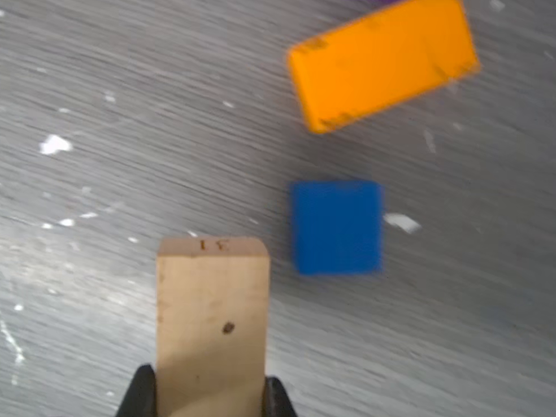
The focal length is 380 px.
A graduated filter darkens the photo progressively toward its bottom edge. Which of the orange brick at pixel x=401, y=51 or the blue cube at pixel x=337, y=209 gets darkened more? the blue cube
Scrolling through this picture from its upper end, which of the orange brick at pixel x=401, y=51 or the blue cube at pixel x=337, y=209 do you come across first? the orange brick
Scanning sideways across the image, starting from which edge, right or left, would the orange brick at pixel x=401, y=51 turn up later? left
